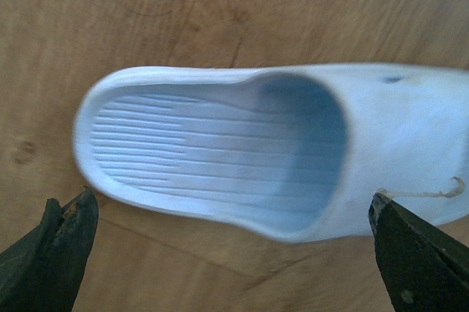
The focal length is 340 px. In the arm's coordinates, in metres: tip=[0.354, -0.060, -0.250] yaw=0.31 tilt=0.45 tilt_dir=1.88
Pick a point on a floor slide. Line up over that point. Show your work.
Floor slide: at (218, 147)
Spot straight below the gripper: (213, 156)
Error right in the picture ≈ 0.003 m
Error up in the picture ≈ 0.005 m
Picture right, in the arm's axes = (cos(yaw), sin(yaw)) = (cos(0.31), sin(0.31)) = (0.952, 0.305)
Picture up, in the arm's axes = (-sin(yaw), cos(yaw)) = (-0.305, 0.952)
Move = error right × picture right + error up × picture up = 0.003 × (0.952, 0.305) + 0.005 × (-0.305, 0.952) = (0.001, 0.006) m
New position = tip + move = (0.354, -0.060) + (0.001, 0.006) = (0.355, -0.054) m
Distance to move = √(0.001² + 0.006²) = 0.006 m
Lined up already (within 0.02 m)? 0.006 < 0.02, so yes
